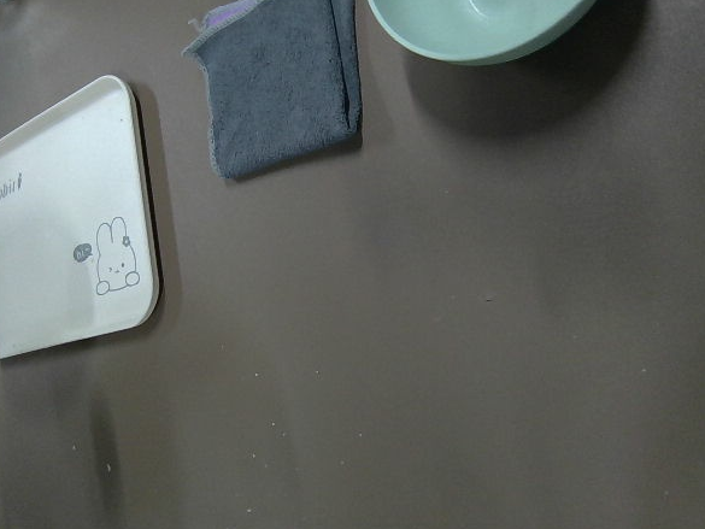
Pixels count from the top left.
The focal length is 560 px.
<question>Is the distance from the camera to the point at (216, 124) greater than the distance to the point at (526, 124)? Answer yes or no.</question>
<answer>yes</answer>
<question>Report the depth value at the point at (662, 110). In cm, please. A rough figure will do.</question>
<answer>27</answer>
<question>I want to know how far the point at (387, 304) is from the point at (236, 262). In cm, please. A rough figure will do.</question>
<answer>13</answer>
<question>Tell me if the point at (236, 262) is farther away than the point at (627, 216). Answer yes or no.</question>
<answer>yes</answer>
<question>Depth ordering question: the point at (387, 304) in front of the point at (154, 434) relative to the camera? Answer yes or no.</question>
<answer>yes</answer>
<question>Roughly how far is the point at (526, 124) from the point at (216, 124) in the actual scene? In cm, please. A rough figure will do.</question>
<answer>23</answer>
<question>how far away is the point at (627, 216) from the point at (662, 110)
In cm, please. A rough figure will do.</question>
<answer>5</answer>
